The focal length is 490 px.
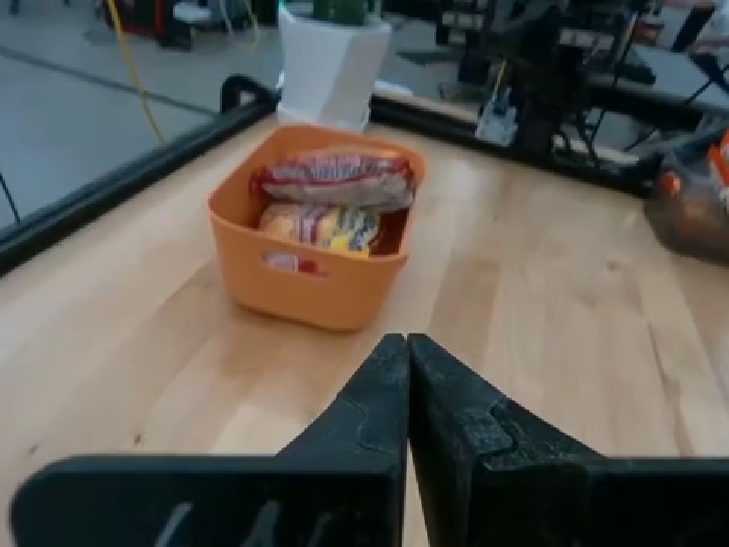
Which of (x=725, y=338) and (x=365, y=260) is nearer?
(x=365, y=260)

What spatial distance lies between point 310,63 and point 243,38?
4.356 metres

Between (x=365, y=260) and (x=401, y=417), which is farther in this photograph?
(x=365, y=260)

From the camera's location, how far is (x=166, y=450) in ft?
0.877

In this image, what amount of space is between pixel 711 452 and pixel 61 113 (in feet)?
10.047

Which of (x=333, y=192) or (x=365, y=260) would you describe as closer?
(x=365, y=260)

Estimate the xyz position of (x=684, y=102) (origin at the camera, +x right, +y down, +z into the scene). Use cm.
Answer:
(62.3, -33.3, 95.3)

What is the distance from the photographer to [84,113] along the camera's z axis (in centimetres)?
263.2

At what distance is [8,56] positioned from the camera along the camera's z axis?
10.136ft

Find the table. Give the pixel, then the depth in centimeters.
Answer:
(605,319), 43.6 centimeters

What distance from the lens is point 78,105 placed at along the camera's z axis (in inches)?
105.84

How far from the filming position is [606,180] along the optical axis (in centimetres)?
68.7

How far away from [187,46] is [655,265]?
4223 mm

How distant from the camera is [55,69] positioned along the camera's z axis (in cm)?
304.6

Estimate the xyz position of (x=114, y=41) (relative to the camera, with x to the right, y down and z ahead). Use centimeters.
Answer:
(-187.9, -174.2, 368.4)

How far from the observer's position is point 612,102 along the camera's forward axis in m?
0.988

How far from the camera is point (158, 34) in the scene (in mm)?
3861

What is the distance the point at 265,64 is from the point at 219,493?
421.8 centimetres
